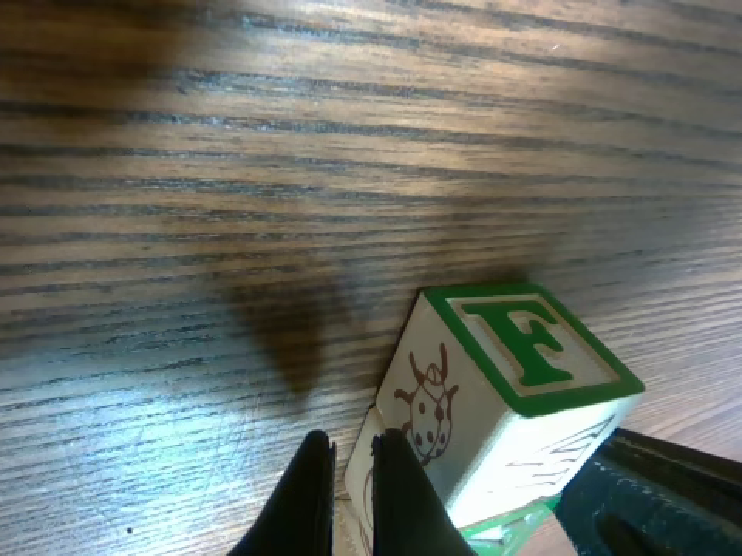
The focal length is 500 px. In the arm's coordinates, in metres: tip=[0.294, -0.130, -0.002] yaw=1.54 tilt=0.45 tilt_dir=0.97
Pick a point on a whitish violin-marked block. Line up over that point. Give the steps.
Whitish violin-marked block: at (507, 394)
Spot straight below the gripper: (323, 413)
Gap right in the picture ≈ 0.020 m
Gap up in the picture ≈ 0.028 m
Picture right, in the arm's axes = (cos(yaw), sin(yaw)) = (cos(1.54), sin(1.54)) = (0.031, 1.000)
Picture up, in the arm's axes = (-sin(yaw), cos(yaw)) = (-1.000, 0.031)
Move = gap right × picture right + gap up × picture up = 0.020 × (0.031, 1.000) + 0.028 × (-1.000, 0.031) = (-0.027, 0.021) m
Goal = tip + move = (0.294, -0.130) + (-0.027, 0.021) = (0.267, -0.109) m
Length of the move = √((-0.027)² + 0.021²) = 0.034 m
Lined up to begin with (within 0.02 m)? 0.034 ≥ 0.02, so no
